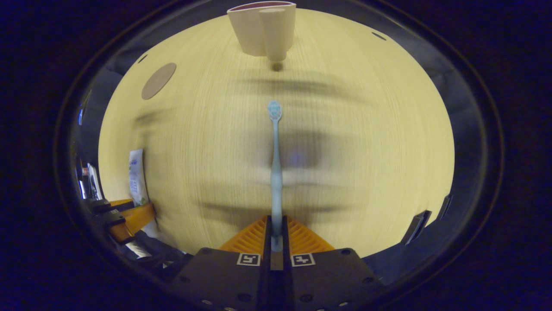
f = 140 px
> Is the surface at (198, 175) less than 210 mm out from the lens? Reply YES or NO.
YES.
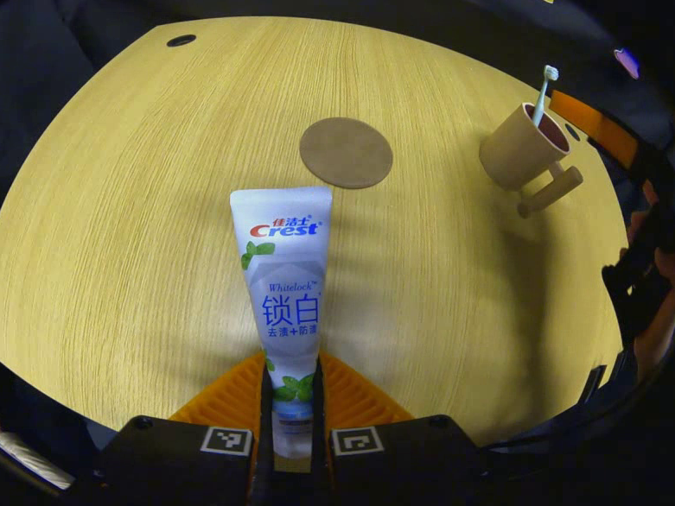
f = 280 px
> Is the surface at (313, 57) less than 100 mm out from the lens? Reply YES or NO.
NO.
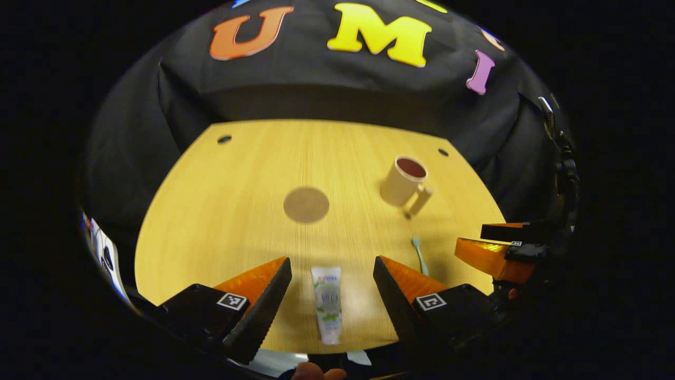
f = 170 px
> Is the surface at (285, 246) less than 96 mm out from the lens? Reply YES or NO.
NO.
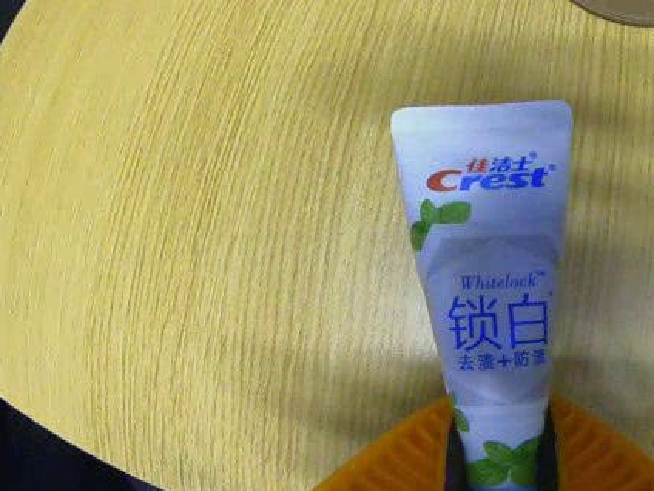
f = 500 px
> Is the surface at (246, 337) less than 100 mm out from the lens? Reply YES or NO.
NO.
